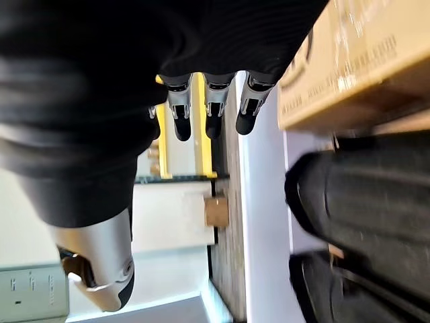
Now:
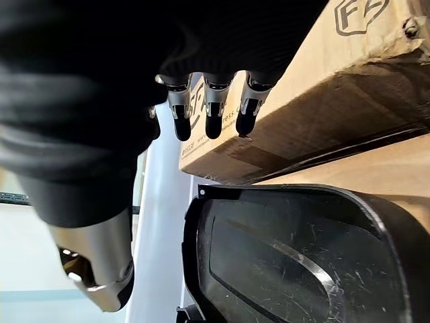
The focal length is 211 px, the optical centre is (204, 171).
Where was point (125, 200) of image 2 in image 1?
on the gripper
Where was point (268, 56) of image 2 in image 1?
on the gripper
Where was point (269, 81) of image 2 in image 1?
on the gripper
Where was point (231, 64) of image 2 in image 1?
on the gripper
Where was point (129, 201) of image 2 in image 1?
on the gripper
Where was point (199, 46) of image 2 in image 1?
on the gripper
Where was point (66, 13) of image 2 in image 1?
on the gripper
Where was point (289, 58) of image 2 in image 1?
on the gripper
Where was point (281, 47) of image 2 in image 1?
on the gripper
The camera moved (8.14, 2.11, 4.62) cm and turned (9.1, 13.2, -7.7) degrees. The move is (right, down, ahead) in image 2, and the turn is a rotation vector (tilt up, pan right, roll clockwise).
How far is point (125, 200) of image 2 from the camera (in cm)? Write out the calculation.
Match in image 1: it moves with the camera, so can't triangulate
Depth ≈ 6.9 cm
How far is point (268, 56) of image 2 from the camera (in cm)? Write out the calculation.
Match in image 1: it moves with the camera, so can't triangulate
Depth ≈ 7.2 cm
